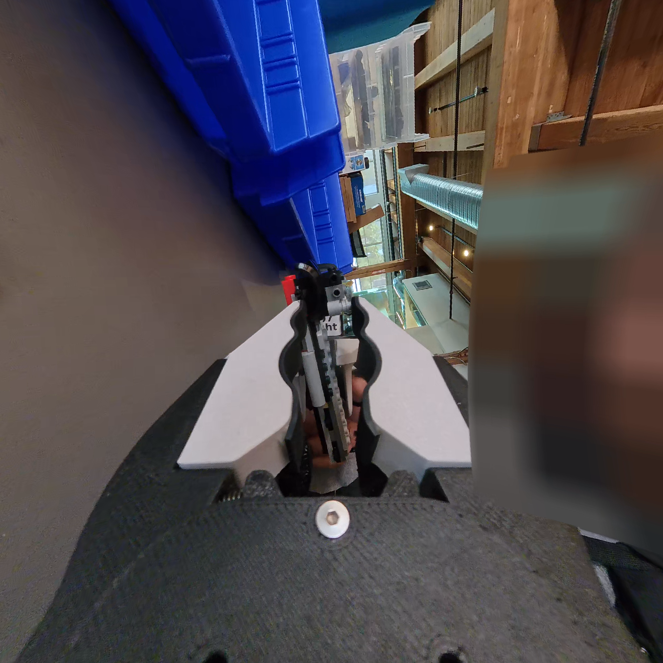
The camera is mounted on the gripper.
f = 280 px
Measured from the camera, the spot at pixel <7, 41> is 3.4 inches away.
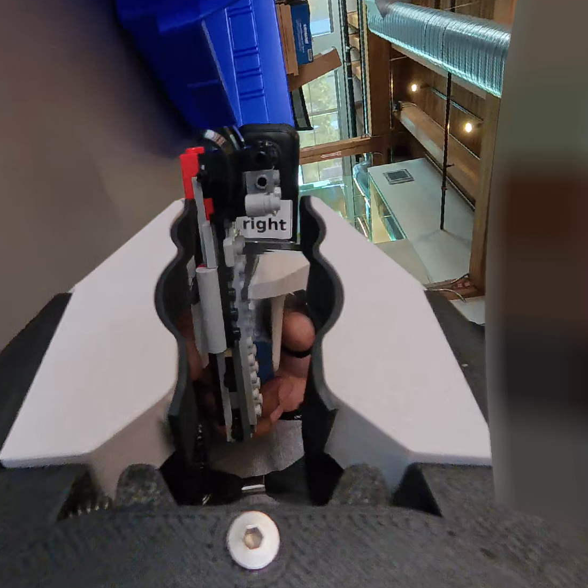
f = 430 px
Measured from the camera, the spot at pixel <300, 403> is 12.3 inches away.
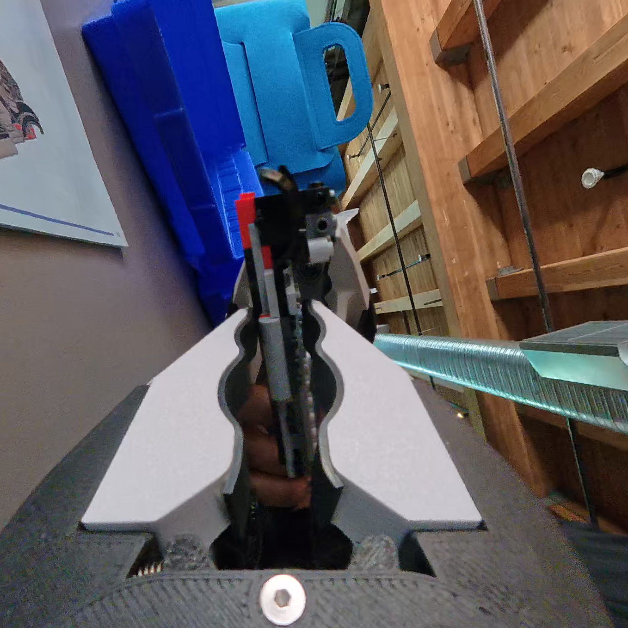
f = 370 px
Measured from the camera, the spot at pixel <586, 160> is 121.1 inches away.
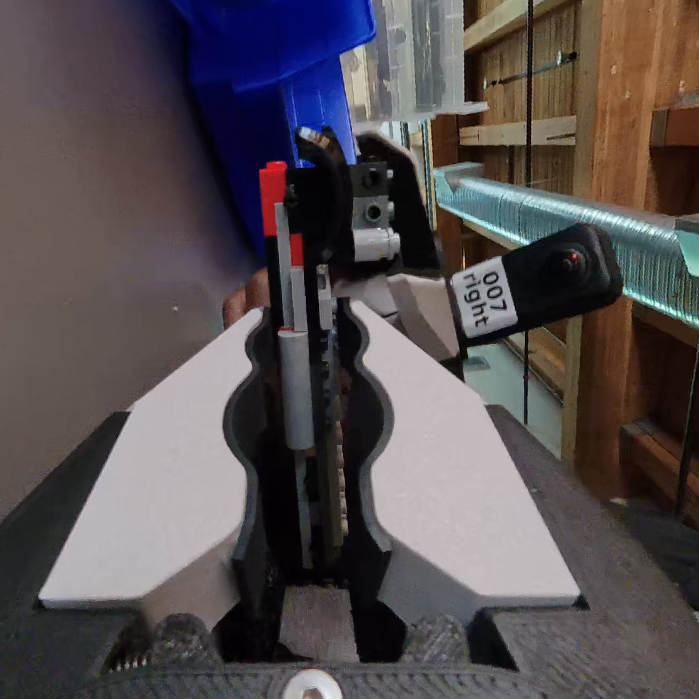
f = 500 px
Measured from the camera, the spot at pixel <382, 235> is 5.2 inches away.
